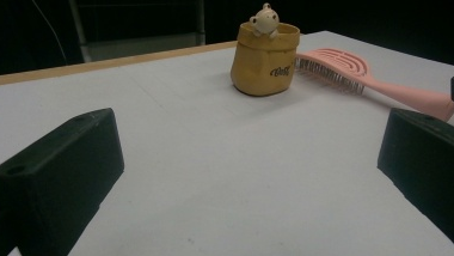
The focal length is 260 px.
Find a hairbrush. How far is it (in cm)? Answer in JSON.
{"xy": [337, 65], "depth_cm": 35.6}
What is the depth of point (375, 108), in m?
0.330
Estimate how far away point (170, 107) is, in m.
0.300
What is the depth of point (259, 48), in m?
0.301
